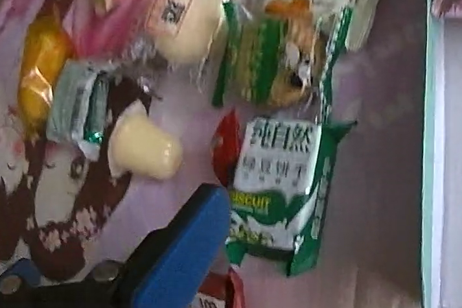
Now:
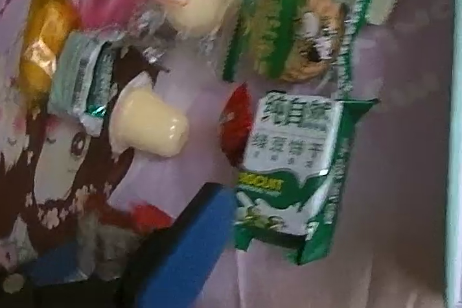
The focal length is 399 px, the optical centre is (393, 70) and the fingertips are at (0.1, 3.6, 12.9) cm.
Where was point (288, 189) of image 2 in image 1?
[276, 207]
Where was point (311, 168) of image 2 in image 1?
[296, 187]
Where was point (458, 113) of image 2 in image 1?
[431, 131]
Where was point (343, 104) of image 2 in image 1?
[324, 127]
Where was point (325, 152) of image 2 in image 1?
[309, 172]
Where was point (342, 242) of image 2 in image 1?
[328, 256]
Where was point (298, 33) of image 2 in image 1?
[281, 61]
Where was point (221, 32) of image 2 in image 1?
[209, 61]
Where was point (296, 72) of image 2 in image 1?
[280, 98]
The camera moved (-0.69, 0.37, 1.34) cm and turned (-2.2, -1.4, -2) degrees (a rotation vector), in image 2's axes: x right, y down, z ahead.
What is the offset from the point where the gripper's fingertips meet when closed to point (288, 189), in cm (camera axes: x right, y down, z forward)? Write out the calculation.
Match in image 1: (276, 207)
Lens distortion: too large to triangulate
Depth ≈ 15.6 cm
Right of the camera ≈ -4.3 cm
Down from the camera ≈ 4.9 cm
Offset = (right, down, depth) - fingertips = (-4.3, 4.9, 15.6) - (0.1, 3.6, 12.9) = (-4.4, 1.3, 2.7) cm
Is that point where the fingertips would close? no
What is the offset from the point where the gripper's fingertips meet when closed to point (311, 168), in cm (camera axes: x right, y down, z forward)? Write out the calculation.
Match in image 1: (296, 187)
Lens distortion: small
Corrected for the turn = (296, 187) rotated by (2.2, 1.4, 2) degrees = (304, 167)
Disparity in x = 304 - 311 = -7 px, too small to triangulate
Depth ≈ 15.8 cm
Right of the camera ≈ -3.4 cm
Down from the camera ≈ 4.0 cm
Offset = (right, down, depth) - fingertips = (-3.4, 4.0, 15.8) - (0.1, 3.6, 12.9) = (-3.5, 0.4, 2.9) cm
Is that point where the fingertips would close? no
